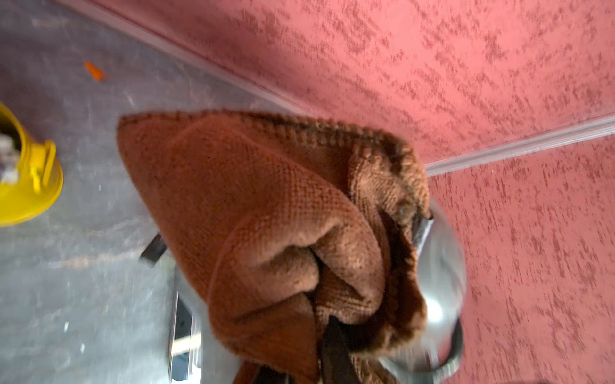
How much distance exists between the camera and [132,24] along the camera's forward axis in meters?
0.335

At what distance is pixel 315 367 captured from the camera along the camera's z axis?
2.41 inches

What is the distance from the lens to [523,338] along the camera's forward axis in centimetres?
58.6

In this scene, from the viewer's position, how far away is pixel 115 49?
0.309 m

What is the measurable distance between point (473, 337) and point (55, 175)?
1015 millimetres

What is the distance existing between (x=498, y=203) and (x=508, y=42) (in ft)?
1.684

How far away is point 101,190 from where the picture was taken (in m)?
0.276

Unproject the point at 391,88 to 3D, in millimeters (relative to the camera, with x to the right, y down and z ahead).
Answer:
(180, -198, 447)

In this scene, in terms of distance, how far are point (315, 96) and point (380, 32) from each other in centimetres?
18.3

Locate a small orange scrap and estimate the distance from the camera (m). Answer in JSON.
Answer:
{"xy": [94, 71], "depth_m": 0.291}

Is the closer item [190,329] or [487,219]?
[190,329]

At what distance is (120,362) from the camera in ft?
0.856

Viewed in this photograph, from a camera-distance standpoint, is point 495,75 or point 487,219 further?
point 487,219

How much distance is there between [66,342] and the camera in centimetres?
23.8

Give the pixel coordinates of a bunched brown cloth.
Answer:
[266,215]

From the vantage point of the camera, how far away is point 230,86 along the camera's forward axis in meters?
0.408

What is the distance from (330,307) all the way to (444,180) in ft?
2.995

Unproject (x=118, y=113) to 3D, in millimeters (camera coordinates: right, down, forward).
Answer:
(-259, -101, 300)

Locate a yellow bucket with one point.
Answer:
[23,179]

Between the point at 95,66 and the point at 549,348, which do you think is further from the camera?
the point at 549,348
